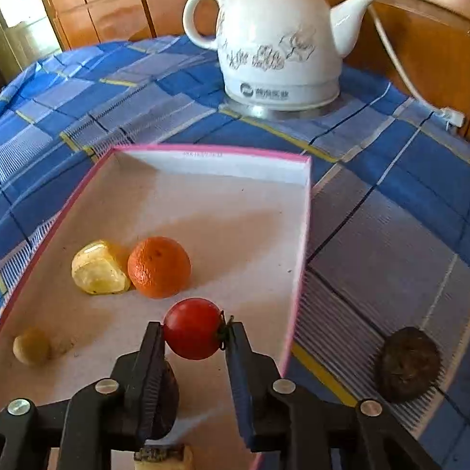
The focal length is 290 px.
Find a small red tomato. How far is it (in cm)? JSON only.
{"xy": [193, 328], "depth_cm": 11.0}
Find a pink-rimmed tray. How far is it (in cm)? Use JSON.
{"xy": [214, 153], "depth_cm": 23.6}
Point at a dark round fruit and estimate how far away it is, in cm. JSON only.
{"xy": [408, 370], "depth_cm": 12.0}
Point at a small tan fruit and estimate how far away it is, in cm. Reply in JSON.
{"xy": [32, 347], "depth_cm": 16.8}
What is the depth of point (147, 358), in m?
0.092
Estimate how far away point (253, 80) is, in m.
0.273
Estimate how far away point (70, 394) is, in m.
0.166
